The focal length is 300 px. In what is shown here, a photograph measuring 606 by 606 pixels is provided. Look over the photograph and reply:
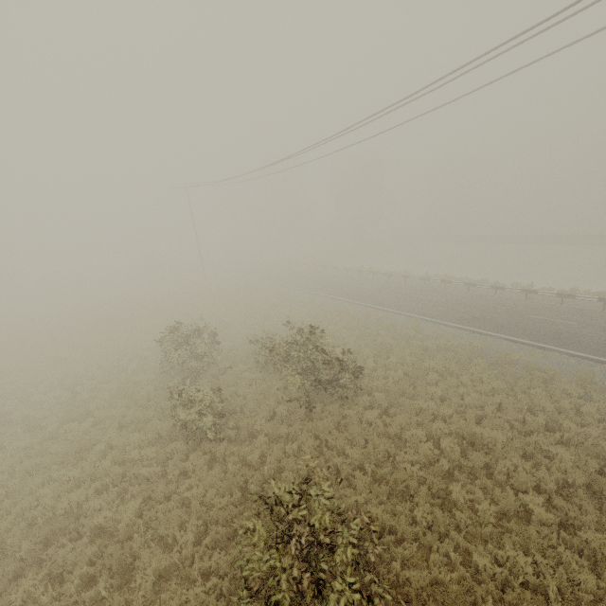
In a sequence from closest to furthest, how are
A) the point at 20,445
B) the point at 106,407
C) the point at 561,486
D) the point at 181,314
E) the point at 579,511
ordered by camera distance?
1. the point at 579,511
2. the point at 561,486
3. the point at 20,445
4. the point at 106,407
5. the point at 181,314

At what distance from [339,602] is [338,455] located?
524 centimetres

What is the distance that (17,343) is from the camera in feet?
76.1

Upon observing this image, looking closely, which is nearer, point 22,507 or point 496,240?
point 22,507

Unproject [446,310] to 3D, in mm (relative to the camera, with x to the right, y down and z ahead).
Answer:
(9809, 486, 20719)

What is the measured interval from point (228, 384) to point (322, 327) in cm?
823

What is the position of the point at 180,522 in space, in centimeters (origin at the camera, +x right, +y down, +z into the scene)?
(-326, 583, 806)

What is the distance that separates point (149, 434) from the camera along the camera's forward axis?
450 inches

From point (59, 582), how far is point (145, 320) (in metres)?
20.2

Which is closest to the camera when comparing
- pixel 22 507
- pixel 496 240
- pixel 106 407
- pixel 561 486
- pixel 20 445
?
pixel 561 486

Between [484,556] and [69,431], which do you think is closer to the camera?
[484,556]

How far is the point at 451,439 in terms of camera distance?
9.66 meters

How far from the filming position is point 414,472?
8.48m

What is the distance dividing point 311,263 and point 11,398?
1238 inches

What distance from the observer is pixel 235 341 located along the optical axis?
19.4m

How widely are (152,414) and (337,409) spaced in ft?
25.7

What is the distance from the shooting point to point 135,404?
14.1 metres

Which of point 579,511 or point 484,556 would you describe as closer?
point 484,556
